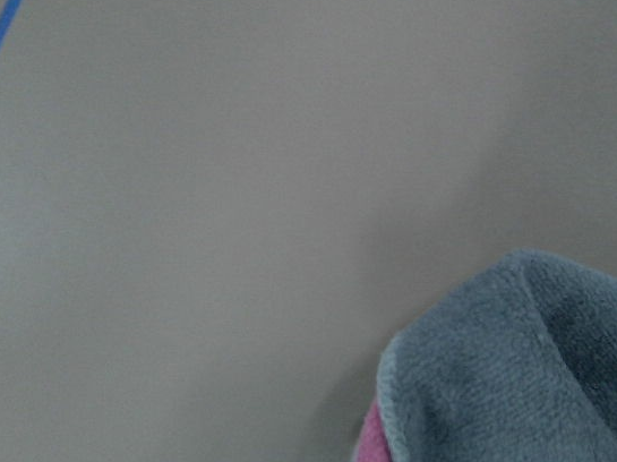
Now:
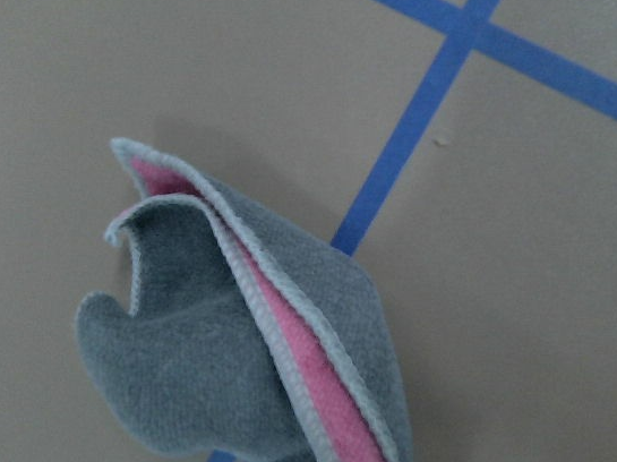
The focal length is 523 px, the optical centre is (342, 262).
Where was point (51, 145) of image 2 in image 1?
[417, 204]
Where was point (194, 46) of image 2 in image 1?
out of view
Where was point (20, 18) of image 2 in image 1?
[402, 68]
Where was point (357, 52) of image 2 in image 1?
out of view
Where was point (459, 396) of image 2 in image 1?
out of view
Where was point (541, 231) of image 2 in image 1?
out of view
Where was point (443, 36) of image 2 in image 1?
out of view
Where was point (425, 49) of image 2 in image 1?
out of view
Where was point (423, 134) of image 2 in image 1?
out of view
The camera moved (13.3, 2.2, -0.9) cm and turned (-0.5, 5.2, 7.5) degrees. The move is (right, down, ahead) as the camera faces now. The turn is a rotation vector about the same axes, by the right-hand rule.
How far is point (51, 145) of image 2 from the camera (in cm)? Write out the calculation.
Match in image 1: (417, 204)
Lens distortion: small
Without the rotation = (417, 204) rotated by (0.5, -5.2, -7.5) degrees = (361, 194)
Parallax in x = 361 − 51 = 310 px
Pixels from centre = 361 − 342 = 19 px
Depth = (focal length × move right − pixels from centre × move ahead) / parallax = (523 × 13.3 − 19 × (-0.9)) / 310 = (6955.9 − (-17.1)) / 310 = 6973 / 310 = 22.5 cm
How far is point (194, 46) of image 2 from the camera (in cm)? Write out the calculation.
Match in image 1: out of view, so can't triangulate
Depth ≈ 20.6 cm
